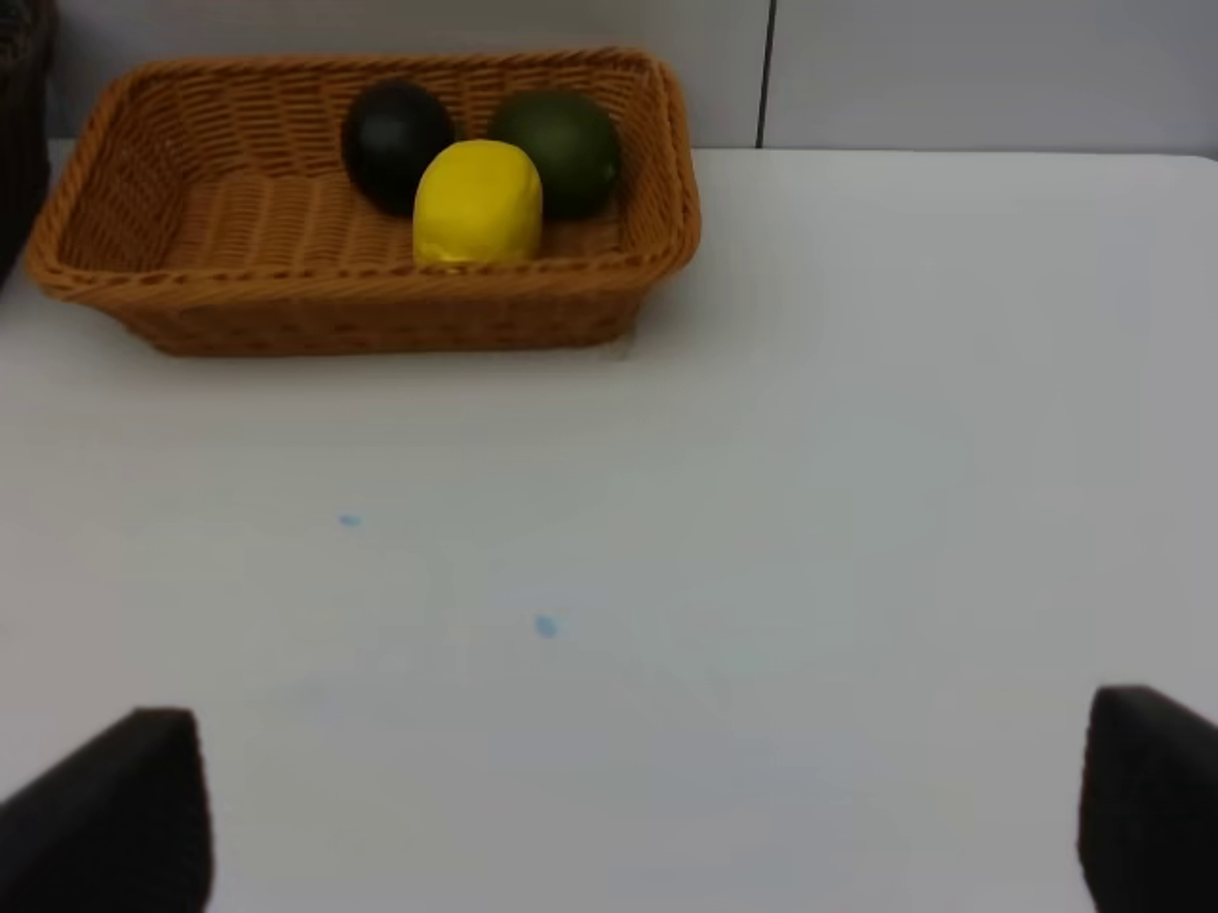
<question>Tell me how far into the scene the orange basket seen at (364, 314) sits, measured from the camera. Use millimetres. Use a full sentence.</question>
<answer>The depth of the orange basket seen at (364, 314) is 505 millimetres.</answer>
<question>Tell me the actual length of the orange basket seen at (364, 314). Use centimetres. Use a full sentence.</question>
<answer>In the real world, the longest dimension of the orange basket seen at (364, 314) is about 29.1 centimetres.</answer>
